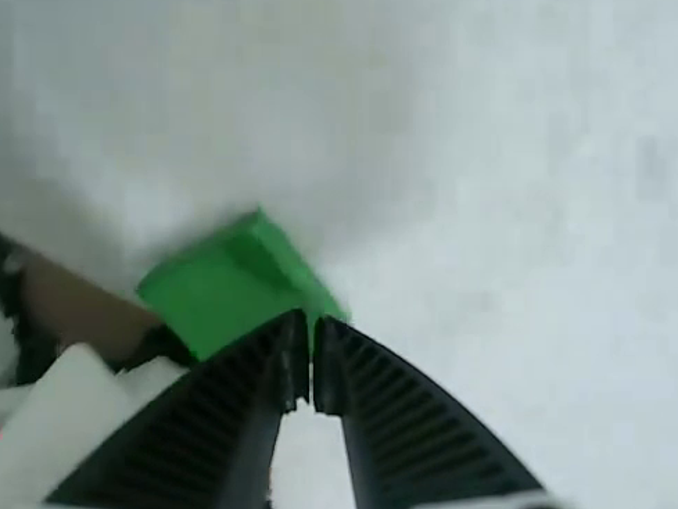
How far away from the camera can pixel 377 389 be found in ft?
0.341

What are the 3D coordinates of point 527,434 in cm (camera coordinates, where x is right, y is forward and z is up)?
(4.3, 14.3, -4.1)

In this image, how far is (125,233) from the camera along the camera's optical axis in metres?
0.136

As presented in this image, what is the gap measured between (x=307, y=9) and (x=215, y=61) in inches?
0.78

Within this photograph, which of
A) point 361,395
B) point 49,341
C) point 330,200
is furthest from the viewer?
point 49,341

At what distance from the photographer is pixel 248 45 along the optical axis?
0.363ft

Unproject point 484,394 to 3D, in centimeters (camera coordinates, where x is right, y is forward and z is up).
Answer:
(3.2, 13.9, -3.1)

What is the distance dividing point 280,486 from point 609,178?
4.50 inches

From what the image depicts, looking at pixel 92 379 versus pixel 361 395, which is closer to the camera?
pixel 361 395

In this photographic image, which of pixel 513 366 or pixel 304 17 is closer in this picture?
pixel 304 17

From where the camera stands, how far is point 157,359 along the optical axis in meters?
0.151

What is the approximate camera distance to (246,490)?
0.317 ft

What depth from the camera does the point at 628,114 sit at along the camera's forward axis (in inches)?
4.12

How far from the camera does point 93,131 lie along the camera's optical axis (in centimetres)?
12.5

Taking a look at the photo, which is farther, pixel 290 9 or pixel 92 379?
pixel 92 379

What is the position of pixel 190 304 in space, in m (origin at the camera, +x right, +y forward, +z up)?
(-0.032, 0.134, -0.011)

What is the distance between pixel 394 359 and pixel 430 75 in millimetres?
50

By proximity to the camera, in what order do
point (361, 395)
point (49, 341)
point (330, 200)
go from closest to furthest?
point (361, 395) < point (330, 200) < point (49, 341)

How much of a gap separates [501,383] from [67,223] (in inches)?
3.98

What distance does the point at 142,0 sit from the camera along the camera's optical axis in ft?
0.361

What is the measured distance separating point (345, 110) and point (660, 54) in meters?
0.052

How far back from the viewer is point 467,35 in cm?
10.3

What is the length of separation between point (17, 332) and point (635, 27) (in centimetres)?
15.0
